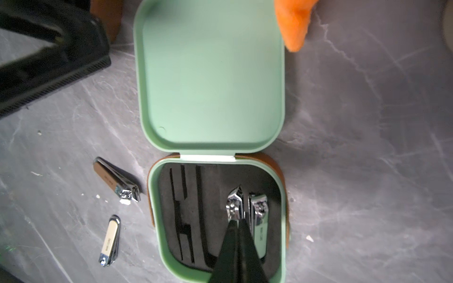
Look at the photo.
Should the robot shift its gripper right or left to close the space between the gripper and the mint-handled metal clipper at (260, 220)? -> right
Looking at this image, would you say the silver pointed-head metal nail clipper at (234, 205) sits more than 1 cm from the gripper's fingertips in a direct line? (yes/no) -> yes
